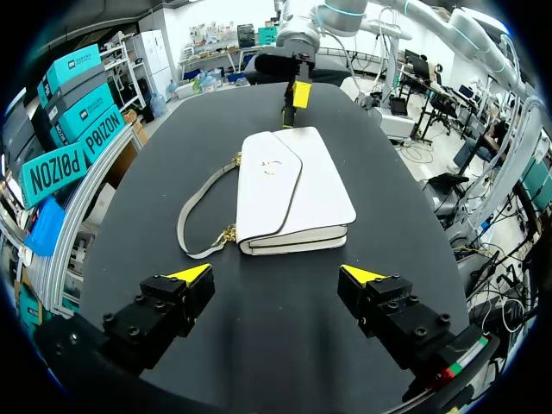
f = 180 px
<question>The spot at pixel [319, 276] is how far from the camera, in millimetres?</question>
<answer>about 207 mm</answer>
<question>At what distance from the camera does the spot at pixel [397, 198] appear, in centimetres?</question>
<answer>about 26.7 cm</answer>
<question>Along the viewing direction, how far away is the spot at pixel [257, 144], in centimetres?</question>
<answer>about 28.3 cm</answer>
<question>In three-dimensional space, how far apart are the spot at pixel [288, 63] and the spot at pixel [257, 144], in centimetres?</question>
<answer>about 17.7 cm</answer>
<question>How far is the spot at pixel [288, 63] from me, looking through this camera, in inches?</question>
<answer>about 10.5 in</answer>
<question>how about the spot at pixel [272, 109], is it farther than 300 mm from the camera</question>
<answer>yes</answer>
